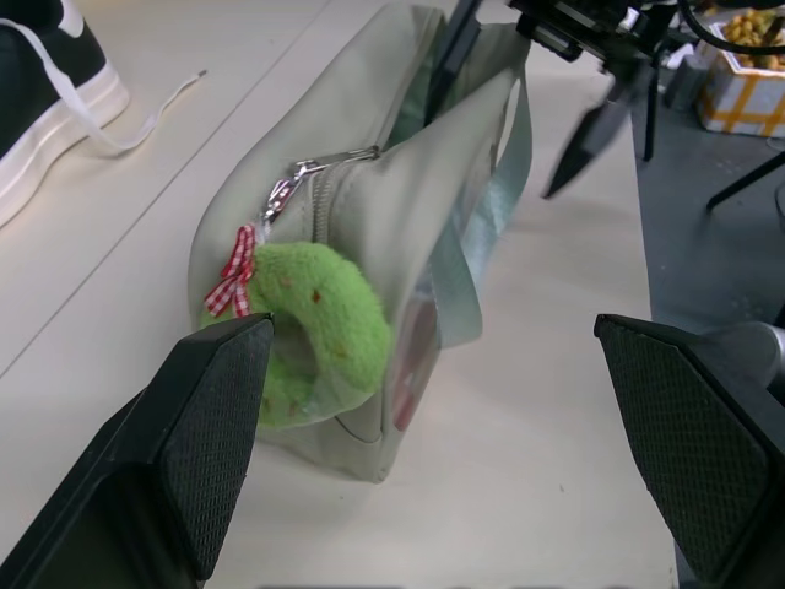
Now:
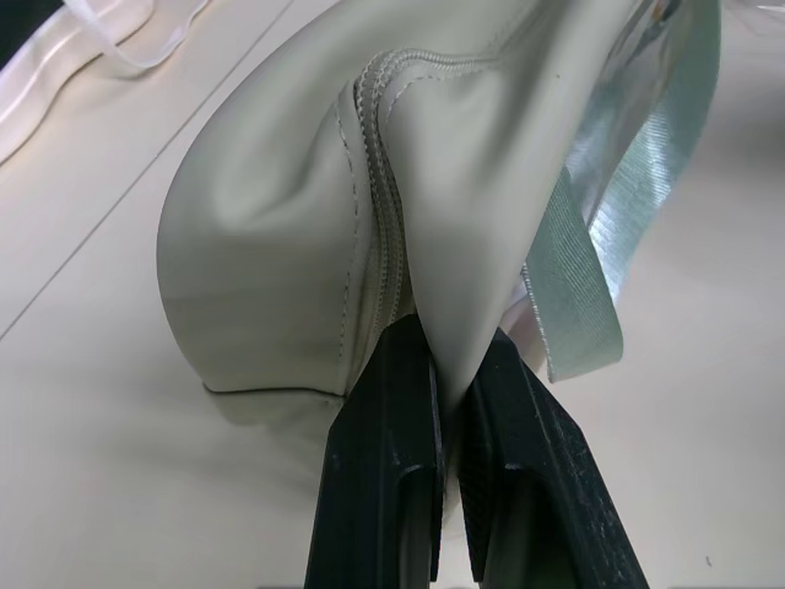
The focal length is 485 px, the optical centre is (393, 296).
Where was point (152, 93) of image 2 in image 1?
[131, 169]
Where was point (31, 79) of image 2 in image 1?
[29, 159]
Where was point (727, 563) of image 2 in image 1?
[574, 488]
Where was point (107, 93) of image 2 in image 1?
[91, 169]
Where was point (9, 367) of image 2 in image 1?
[18, 388]
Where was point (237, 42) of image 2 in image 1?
[201, 127]
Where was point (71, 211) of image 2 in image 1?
[65, 264]
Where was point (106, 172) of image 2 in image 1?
[93, 232]
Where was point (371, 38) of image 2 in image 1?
[308, 147]
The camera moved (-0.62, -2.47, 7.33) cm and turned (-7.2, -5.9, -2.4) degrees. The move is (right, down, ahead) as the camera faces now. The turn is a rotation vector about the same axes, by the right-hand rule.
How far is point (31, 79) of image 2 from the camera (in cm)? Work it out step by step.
Same point in image 1: (29, 159)
Lens distortion: too large to triangulate
Depth by eye ≈ 30.3 cm
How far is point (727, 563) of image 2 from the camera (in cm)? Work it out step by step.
Same point in image 1: (574, 488)
Lens distortion: small
With the camera's turn undone = (574, 488) rotated by (7.2, 5.9, 2.4) degrees = (617, 435)
Shift in y = 435 − 563 = -128 px
Pixels from centre = 435 − 296 = 139 px
Depth = (focal length × move down − pixels from centre × move ahead) / shift = (485 × (-2.47) − 139 × 7.33) / (-128) = (-1197.95 − 1018.87) / (-128) = -2216.82 / (-128) = 17.3 cm
